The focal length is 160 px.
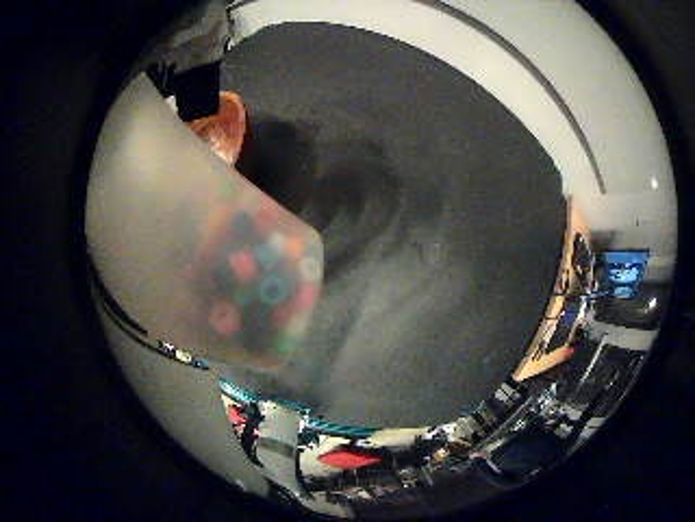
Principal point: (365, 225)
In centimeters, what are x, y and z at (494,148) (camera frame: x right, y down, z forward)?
(26.2, -15.3, 28.8)

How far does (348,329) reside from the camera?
0.214 meters

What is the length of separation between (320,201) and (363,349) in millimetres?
236

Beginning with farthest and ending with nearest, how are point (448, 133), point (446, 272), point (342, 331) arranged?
point (448, 133) → point (446, 272) → point (342, 331)

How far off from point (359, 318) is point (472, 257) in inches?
8.16

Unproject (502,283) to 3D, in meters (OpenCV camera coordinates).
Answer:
(0.254, 0.126, 0.256)

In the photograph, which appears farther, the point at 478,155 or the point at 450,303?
the point at 478,155

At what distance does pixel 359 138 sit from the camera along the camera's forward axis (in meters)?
0.249

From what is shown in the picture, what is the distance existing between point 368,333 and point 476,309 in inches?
7.77

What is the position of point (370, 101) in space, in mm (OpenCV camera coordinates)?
(-6, -219, 263)

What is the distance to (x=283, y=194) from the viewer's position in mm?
222

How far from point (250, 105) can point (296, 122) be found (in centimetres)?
12.5

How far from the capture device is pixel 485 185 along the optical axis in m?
0.270

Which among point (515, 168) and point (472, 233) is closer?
point (472, 233)

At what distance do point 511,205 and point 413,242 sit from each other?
0.237 metres

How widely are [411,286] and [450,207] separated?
0.139m

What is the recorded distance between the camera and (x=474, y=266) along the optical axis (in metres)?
0.248

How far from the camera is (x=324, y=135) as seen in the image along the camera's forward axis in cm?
24.2

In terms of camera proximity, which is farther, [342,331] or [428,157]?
[428,157]

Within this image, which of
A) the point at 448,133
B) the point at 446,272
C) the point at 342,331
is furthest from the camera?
the point at 448,133

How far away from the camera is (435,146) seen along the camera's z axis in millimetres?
266

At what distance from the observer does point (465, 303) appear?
240 mm

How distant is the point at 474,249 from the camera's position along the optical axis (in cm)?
25.1
